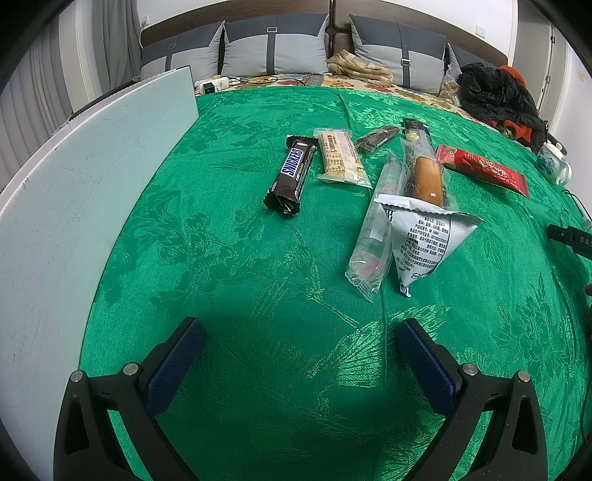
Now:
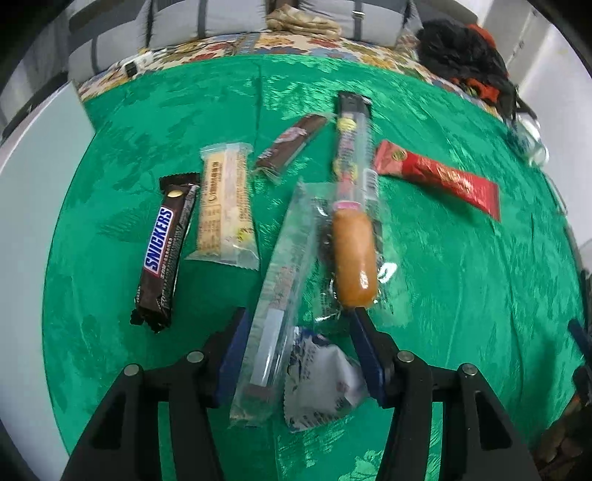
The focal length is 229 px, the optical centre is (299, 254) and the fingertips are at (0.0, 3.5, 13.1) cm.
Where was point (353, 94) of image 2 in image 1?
[414, 120]
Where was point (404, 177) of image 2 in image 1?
[456, 166]
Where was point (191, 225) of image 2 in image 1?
[312, 166]
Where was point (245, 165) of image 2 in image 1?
[351, 140]
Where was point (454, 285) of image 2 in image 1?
[502, 234]
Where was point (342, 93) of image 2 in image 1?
[406, 119]
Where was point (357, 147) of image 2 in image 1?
[423, 146]
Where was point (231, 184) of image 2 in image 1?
[345, 146]
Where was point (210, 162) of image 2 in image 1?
[325, 135]
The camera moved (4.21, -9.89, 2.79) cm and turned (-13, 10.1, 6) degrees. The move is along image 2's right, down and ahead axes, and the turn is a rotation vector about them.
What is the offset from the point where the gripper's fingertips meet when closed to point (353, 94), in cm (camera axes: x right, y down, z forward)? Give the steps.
Match in image 1: (414, 120)
Lens distortion: too large to triangulate
Depth ≈ 22.5 cm
Right of the camera ≈ 6.7 cm
Down from the camera ≈ -19.7 cm
From the fingertips = (right, down, depth) - fingertips = (6.7, -19.7, 22.5) - (0.0, 3.5, 13.1) = (6.7, -23.2, 9.4) cm
Between the fingers? no
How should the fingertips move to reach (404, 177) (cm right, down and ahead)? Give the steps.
Match in image 1: (456, 166)
Lens distortion: too large to triangulate
Depth ≈ 17.5 cm
Right of the camera ≈ 9.1 cm
Down from the camera ≈ -6.7 cm
From the fingertips = (right, down, depth) - fingertips = (9.1, -6.7, 17.5) - (0.0, 3.5, 13.1) = (9.1, -10.2, 4.4) cm
Between the fingers? no
